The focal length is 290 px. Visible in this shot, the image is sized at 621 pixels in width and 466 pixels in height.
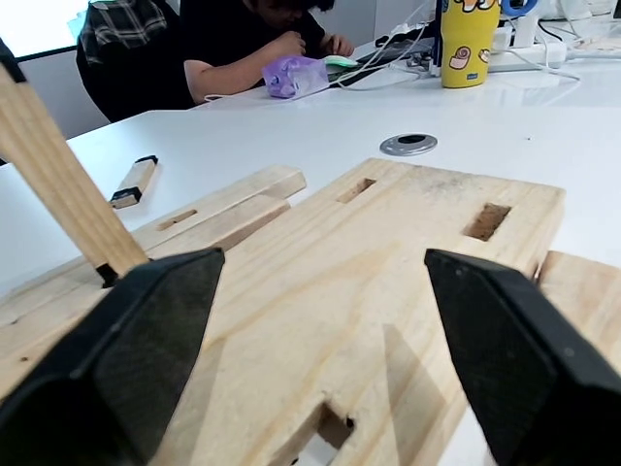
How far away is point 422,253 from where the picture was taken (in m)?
0.143

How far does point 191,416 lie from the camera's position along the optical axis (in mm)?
100

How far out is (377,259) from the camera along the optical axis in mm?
146

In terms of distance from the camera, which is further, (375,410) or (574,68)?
(574,68)

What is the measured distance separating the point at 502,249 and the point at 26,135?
0.712ft

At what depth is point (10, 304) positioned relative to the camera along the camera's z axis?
0.577ft

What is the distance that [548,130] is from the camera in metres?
0.287

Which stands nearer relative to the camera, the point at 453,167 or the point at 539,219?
the point at 539,219

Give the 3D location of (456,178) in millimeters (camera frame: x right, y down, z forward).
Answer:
(93, -45, 194)

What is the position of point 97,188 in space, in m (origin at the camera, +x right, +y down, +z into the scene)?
(-0.110, -0.029, 0.150)

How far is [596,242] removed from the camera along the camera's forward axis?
161 mm

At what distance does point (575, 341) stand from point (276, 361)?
89 millimetres

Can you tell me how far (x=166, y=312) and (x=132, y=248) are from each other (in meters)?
0.120

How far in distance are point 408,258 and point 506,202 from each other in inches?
2.82

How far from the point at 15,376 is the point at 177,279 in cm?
12.1

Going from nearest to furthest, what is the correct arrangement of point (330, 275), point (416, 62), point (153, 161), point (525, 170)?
point (330, 275)
point (525, 170)
point (153, 161)
point (416, 62)

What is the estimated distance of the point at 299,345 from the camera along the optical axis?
0.375 ft

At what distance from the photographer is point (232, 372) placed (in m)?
0.110

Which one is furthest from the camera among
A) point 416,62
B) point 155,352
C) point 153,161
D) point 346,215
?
point 416,62

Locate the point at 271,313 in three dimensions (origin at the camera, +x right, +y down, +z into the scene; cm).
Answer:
(-1.9, 2.9, 13.0)

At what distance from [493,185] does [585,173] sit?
0.101 m

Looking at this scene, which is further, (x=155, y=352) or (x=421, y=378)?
(x=421, y=378)

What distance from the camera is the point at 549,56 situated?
48.3 cm
